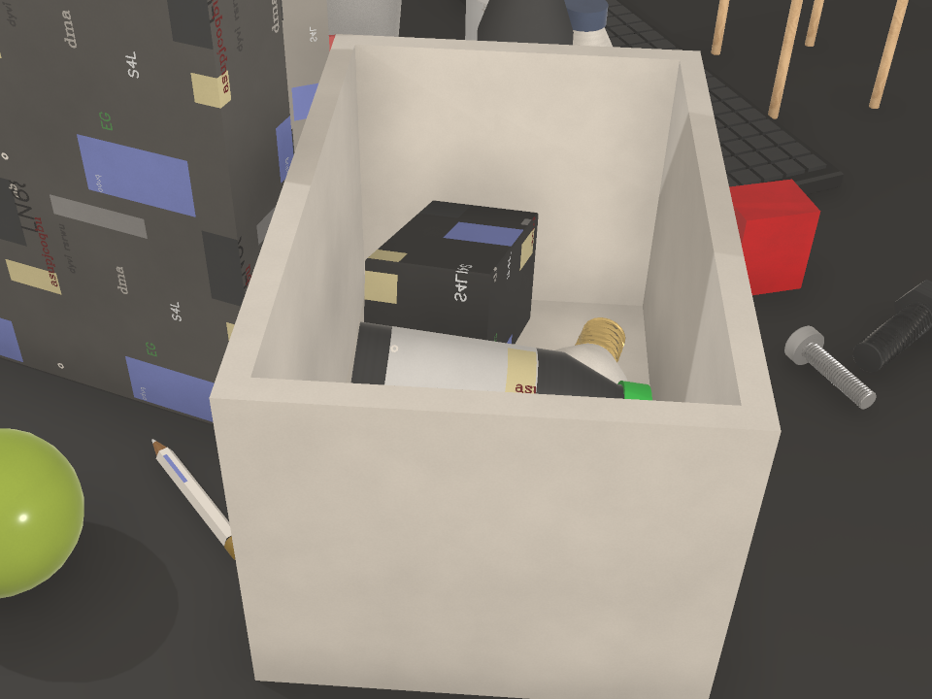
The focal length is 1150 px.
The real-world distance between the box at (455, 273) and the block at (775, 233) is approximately 0.251 m.
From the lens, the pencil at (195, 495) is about 0.588 m away.
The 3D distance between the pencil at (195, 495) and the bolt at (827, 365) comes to 0.362 m.
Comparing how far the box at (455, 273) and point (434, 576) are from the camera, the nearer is point (434, 576).
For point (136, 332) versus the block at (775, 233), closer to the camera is point (136, 332).
